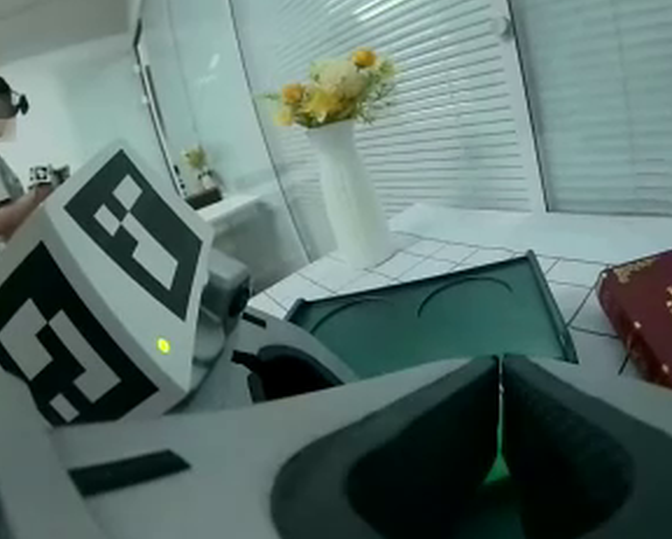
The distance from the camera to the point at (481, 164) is 23.5 in.
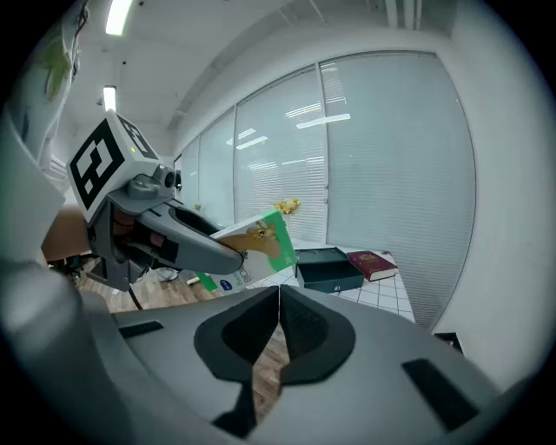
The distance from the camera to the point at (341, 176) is 34.0 in.
